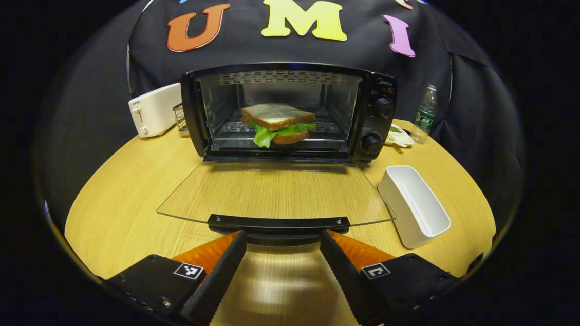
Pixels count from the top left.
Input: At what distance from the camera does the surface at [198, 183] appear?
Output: 23.7cm
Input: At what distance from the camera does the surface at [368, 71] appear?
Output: 17.4cm
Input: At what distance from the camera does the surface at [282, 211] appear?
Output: 20.1cm
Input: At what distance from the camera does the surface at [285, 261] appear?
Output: 14.5cm
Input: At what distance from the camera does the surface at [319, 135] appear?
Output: 27.1cm
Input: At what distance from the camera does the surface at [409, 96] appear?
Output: 54.8cm
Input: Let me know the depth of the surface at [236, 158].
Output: 25.9cm
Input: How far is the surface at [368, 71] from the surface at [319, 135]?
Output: 14.7cm
